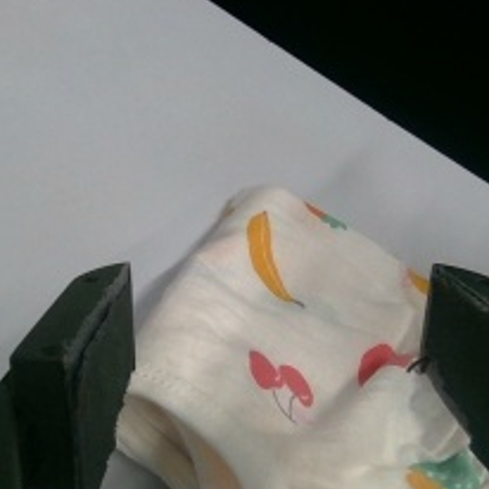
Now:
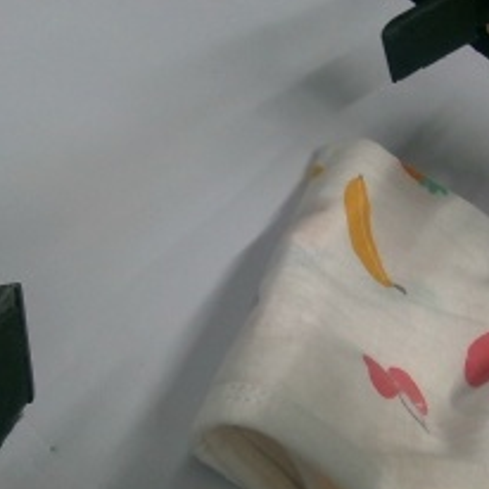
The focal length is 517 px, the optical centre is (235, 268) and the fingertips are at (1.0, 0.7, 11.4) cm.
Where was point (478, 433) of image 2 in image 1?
[353, 417]
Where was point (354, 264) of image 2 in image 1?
[255, 281]
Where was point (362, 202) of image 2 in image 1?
[263, 232]
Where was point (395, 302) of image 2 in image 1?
[293, 313]
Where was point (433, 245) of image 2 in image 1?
[332, 270]
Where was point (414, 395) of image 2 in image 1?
[301, 388]
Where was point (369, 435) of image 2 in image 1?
[248, 412]
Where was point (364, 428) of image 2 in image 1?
[249, 410]
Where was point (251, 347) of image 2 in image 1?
[148, 338]
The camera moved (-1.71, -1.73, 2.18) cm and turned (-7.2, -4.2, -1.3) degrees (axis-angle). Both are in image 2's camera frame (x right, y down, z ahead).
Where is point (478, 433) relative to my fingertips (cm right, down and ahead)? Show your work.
Match in image 1: (353, 417)
Lens distortion: small
With the camera's turn undone = (353, 417) rotated by (7.2, 4.2, 1.3) degrees = (387, 354)
Shift in x = 387 - 478 = -91 px
Pixels from centre = 387 - 235 = 152 px
Depth = (focal length * move right - pixels from centre * move ahead) / shift = (517 * (-1.71) - 152 * 2.18) / (-91) = (-884.07 - 331.36) / (-91) = -1215.43 / (-91) = 13.4 cm
Right of the camera = (x - centre x) * depth / focal length = (478 - 235) * 13.4 / 517 = 6.3 cm
Down from the camera = (y - centre y) * depth / focal length = (433 - 268) * 13.4 / 517 = 4.3 cm
Offset = (right, down, depth) - fingertips = (6.3, 4.3, 13.4) - (1.0, 0.7, 11.4) = (5.3, 3.6, 2.0) cm
Between the fingers? no
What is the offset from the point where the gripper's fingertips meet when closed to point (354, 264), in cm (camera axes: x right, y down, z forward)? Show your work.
Match in image 1: (255, 281)
Lens distortion: small
With the camera's turn undone = (255, 281) rotated by (7.2, 4.2, 1.3) degrees = (294, 217)
Shift in x = 294 - 354 = -60 px
Pixels from centre = 294 - 235 = 59 px
Depth = (focal length * move right - pixels from centre * move ahead) / shift = (517 * (-1.71) - 59 * 2.18) / (-60) = (-884.07 - 128.62) / (-60) = -1012.69 / (-60) = 16.9 cm
Right of the camera = (x - centre x) * depth / focal length = (354 - 235) * 16.9 / 517 = 3.9 cm
Down from the camera = (y - centre y) * depth / focal length = (264 - 268) * 16.9 / 517 = -0.1 cm
Offset = (right, down, depth) - fingertips = (3.9, -0.1, 16.9) - (1.0, 0.7, 11.4) = (2.9, -0.8, 5.5) cm
Between the fingers? no
